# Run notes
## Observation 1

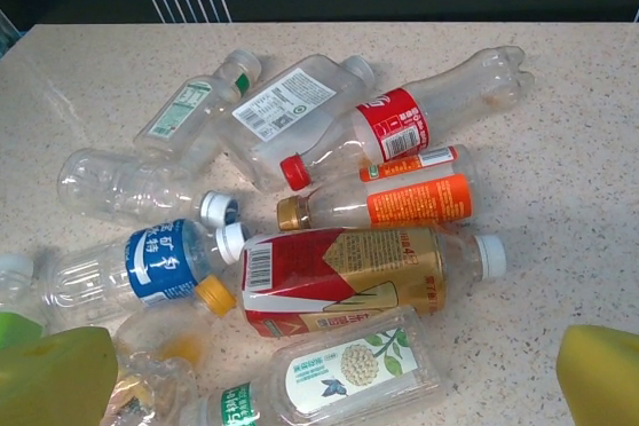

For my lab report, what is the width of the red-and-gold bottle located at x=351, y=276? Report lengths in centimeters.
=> 5.5
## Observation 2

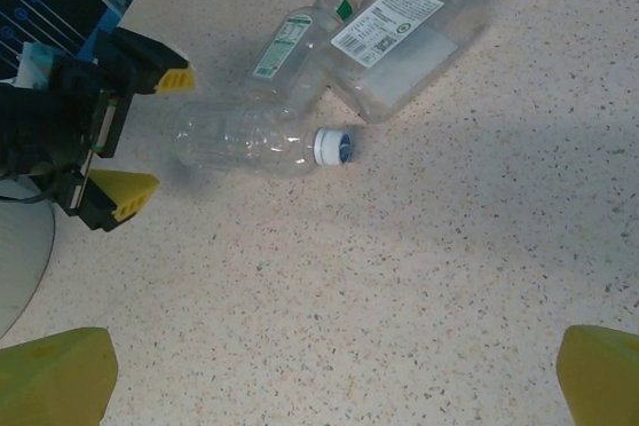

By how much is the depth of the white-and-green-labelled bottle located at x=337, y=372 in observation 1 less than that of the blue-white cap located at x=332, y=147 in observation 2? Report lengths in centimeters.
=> 10.3
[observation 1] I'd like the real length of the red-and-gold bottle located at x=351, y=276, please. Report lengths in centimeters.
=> 17.9
